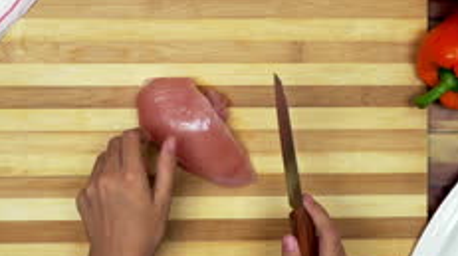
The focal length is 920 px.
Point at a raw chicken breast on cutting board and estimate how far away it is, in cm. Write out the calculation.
Location: (195, 129)
Endpoints: (147, 84), (248, 183)
Apparent size = √((248 - 147)² + (183 - 84)²) = 141 px
Physical size ≈ 13.9 cm
Distance from the camera = focal length · physical size / apparent size = 920 · 13.9 / 141 = 90.7 cm
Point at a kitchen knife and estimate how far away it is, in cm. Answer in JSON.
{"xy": [294, 187], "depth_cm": 85.0}
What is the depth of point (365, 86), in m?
0.95
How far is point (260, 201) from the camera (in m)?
0.94
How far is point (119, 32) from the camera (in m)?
0.93
